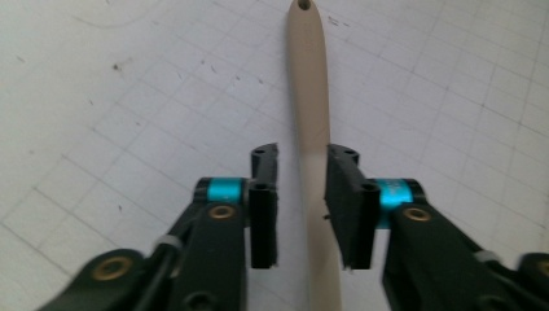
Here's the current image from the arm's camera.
(1) Checking: how far is the surface at (429, 48) from my camera right now?
A) 19.1 cm
B) 9.1 cm
C) 4.4 cm
D) 40.0 cm
Solution: A) 19.1 cm
(2) Checking: how far is the surface at (148, 248) from my camera right now?
A) 6.6 cm
B) 24.8 cm
C) 3.4 cm
D) 12.8 cm
Solution: D) 12.8 cm
(3) Checking: how far is the surface at (465, 195) from my camera right now?
A) 15.1 cm
B) 27.4 cm
Solution: A) 15.1 cm
(4) Checking: how far is the surface at (527, 131) from my camera right now?
A) 5.6 cm
B) 29.3 cm
C) 16.9 cm
D) 9.7 cm
Solution: C) 16.9 cm
(5) Checking: how far is the surface at (101, 250) from my camera right now?
A) 6.4 cm
B) 3.3 cm
C) 12.6 cm
D) 1.7 cm
Solution: C) 12.6 cm
(6) Checking: how far is the surface at (97, 147) from my camera right now?
A) 7.5 cm
B) 14.7 cm
Solution: B) 14.7 cm
